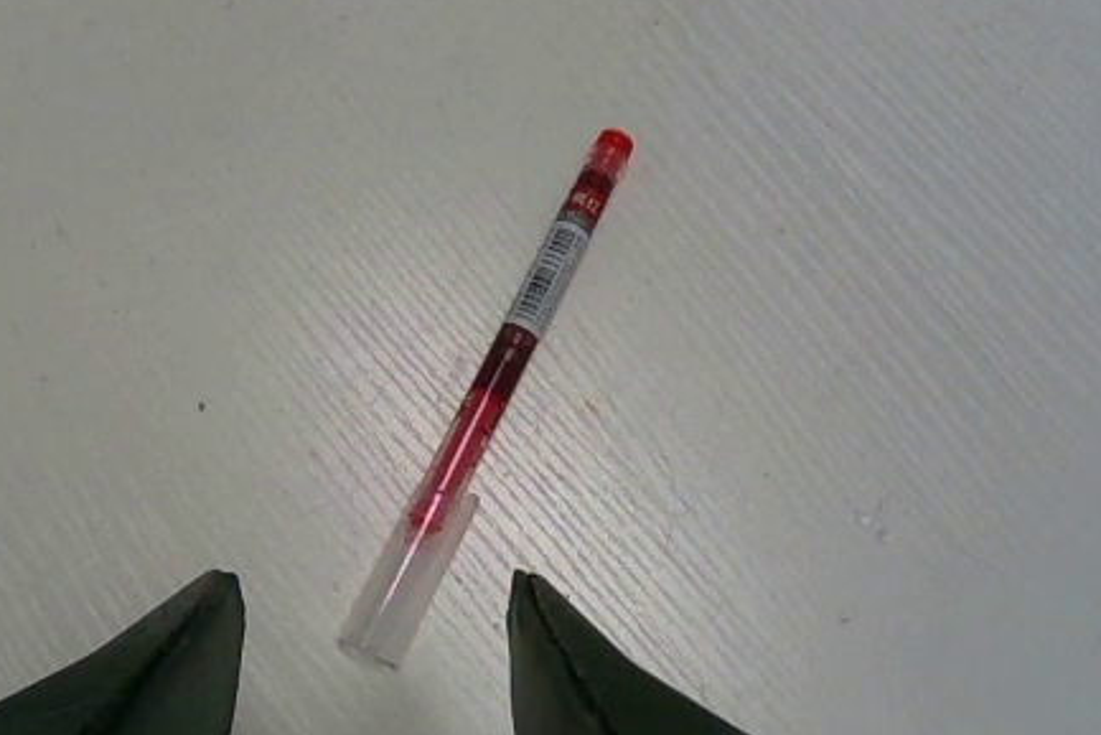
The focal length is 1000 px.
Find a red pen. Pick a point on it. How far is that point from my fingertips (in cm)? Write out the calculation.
Where the fingertips would meet: at (373, 599), depth ≈ 14.9 cm
Red pen: at (390, 611), depth ≈ 22.9 cm
Forward = object depth - fingertip depth = 22.9 - 14.9 = 8.0 cm
Right of the fingertips ≈ 0.1 cm
Down from the fingertips ≈ 1.2 cm
Straight-line distance = sqrt(forward^2 + right^2 + down^2) = sqrt(8.0^2 + 0.1^2 + 1.2^2) = 8.1 cm
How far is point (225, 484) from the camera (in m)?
0.23
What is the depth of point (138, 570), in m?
0.23
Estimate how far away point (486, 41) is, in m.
0.26
